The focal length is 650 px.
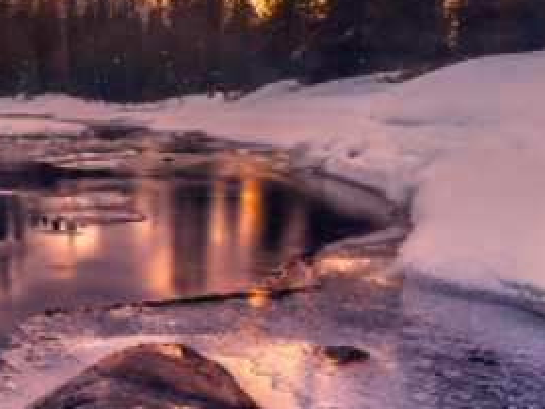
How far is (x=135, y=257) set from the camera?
824 centimetres

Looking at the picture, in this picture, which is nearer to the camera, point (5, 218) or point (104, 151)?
point (5, 218)

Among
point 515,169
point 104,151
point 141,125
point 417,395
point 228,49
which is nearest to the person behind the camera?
point 417,395

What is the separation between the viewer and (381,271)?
784 centimetres

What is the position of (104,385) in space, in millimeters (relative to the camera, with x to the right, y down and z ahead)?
(-1024, 1102, 3841)

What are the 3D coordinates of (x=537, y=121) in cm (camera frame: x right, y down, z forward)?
(471, -148, 1241)

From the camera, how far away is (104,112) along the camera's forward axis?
46.1 metres

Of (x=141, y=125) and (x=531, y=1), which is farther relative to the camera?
(x=141, y=125)

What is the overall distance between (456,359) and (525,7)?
832 inches

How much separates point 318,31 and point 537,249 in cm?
2503

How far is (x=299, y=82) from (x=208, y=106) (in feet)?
28.4

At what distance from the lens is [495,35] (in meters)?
25.2

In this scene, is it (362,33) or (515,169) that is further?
(362,33)

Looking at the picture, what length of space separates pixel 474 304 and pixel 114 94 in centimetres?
5271

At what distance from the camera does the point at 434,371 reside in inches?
199

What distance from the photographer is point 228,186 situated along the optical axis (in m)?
14.6

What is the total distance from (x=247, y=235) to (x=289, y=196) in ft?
12.3

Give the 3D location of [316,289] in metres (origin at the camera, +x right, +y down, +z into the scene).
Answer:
(0.45, 0.93, 7.12)

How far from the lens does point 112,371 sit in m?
4.06

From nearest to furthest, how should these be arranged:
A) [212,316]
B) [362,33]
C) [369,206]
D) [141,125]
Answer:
[212,316], [369,206], [362,33], [141,125]

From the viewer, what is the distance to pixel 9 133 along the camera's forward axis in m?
27.9

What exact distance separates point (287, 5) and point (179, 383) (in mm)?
37583

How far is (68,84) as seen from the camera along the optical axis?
59.0 m
